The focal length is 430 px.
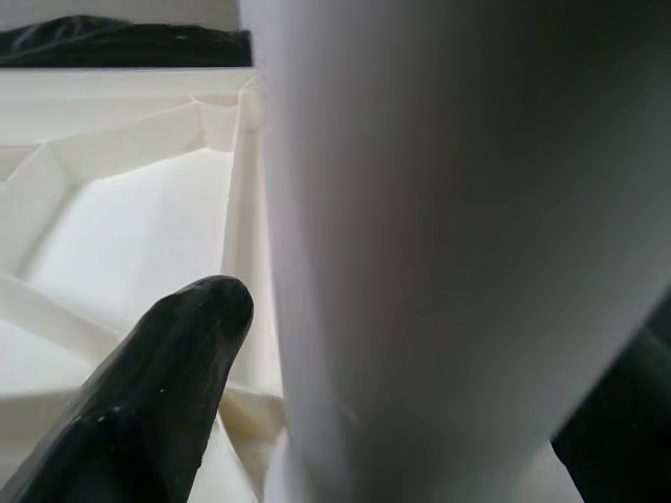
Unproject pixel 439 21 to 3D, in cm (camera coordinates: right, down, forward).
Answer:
(2.0, -4.3, 8.0)

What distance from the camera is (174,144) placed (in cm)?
26.6

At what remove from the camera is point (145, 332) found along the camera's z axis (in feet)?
0.214

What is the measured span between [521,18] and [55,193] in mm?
249

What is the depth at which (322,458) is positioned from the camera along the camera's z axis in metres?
0.073

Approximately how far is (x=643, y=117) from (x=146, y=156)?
0.831ft

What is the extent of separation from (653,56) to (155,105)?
0.867ft

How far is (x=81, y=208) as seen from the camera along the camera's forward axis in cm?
23.3

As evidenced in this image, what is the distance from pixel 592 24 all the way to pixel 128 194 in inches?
9.24

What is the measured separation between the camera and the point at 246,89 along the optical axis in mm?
263

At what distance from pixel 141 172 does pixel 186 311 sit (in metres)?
0.225

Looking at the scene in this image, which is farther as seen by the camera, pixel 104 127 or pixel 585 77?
pixel 104 127

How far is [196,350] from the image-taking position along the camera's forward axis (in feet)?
0.223

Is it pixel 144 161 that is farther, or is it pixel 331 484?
pixel 144 161

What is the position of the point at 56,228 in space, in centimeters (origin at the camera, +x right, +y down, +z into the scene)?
(-14.5, -0.8, 21.7)

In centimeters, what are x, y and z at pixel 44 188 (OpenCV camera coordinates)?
(-16.2, -3.2, 23.2)

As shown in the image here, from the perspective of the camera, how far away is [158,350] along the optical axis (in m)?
0.064

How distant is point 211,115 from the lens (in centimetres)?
26.7

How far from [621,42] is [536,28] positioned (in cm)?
2.0

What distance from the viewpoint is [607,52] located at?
8.3 centimetres
